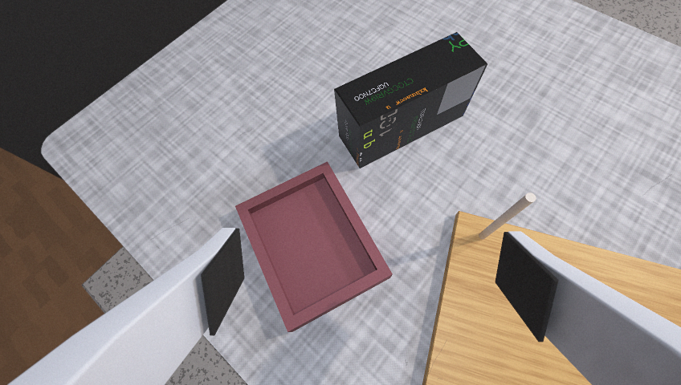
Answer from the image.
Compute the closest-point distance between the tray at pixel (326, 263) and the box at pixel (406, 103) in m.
0.020

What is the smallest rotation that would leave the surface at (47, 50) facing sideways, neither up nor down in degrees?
0

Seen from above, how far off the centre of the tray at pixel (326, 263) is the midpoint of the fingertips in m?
0.044

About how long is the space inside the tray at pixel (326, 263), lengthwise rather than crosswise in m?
0.074

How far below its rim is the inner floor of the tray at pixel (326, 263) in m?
0.008

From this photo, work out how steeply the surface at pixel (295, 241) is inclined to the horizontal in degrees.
0

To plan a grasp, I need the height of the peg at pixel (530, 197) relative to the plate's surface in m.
0.065

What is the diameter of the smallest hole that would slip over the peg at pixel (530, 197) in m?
0.005

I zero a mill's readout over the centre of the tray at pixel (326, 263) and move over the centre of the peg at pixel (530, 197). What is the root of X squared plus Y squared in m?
0.110

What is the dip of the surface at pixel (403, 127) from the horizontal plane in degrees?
90

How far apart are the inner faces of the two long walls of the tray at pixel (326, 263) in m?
0.056

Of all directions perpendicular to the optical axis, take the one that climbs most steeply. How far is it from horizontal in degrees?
23

